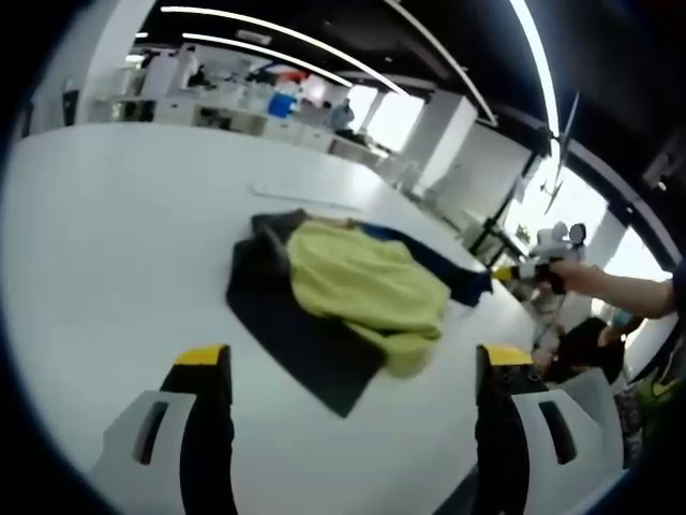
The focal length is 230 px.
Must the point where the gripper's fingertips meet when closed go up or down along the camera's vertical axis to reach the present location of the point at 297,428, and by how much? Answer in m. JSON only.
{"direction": "down", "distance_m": 0.092}

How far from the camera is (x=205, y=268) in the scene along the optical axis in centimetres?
22.7

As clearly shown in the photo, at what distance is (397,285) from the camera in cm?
29.9

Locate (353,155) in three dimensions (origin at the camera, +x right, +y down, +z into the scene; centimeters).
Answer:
(1.6, -123.2, 270.3)

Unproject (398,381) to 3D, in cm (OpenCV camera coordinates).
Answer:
(5.1, 14.3, 22.1)

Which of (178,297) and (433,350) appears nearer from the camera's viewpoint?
(178,297)

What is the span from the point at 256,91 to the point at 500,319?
8.234ft

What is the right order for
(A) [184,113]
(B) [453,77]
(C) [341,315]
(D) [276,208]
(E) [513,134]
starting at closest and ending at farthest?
(C) [341,315]
(D) [276,208]
(A) [184,113]
(B) [453,77]
(E) [513,134]

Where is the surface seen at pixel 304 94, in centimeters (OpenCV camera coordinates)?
(-128.3, -430.3, 505.8)

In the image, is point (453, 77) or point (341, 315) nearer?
point (341, 315)

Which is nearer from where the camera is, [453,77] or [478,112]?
[453,77]

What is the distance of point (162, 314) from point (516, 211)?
127.6 centimetres

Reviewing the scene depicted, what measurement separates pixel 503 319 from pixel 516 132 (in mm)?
4875

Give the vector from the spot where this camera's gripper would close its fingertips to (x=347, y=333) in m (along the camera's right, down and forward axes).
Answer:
(-0.002, 0.041, 0.124)

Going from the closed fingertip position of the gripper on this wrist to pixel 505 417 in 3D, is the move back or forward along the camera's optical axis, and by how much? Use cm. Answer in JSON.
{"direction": "back", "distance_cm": 7.5}

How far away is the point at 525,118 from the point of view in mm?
2548

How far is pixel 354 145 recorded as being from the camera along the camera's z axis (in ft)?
8.46

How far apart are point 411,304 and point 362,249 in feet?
0.55

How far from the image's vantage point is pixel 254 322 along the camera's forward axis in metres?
0.21

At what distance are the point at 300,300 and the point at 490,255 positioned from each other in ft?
7.51

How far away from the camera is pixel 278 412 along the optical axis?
0.14 meters

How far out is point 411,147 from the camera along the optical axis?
13.594ft

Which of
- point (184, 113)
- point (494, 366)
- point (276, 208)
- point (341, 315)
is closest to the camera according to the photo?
point (494, 366)

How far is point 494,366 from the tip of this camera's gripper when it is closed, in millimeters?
81

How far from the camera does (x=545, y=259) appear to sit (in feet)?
1.07

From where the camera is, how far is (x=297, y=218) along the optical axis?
398mm

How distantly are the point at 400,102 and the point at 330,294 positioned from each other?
19.647ft
